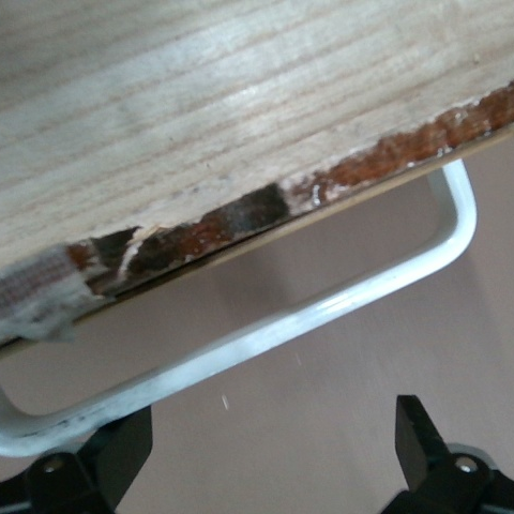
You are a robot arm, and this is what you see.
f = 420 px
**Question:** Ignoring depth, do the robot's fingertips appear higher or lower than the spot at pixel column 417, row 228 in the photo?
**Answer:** lower

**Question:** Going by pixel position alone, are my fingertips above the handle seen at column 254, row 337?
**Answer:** no

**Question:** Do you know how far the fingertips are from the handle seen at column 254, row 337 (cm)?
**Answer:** roughly 5.4 cm

